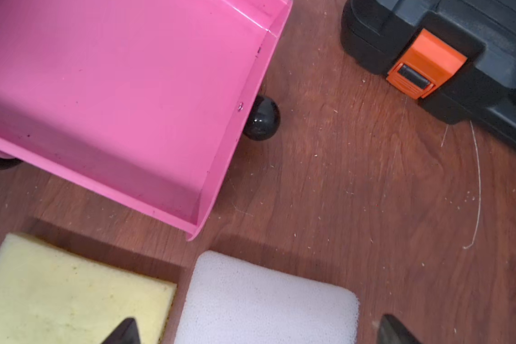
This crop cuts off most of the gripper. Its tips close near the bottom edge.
### Ignoring left-right and up-down, how far ahead of the fingers along the approach axis is the white sponge at x=268, y=327?
(a) 3 centimetres
(b) 1 centimetre
(c) 2 centimetres
(d) 7 centimetres
(d)

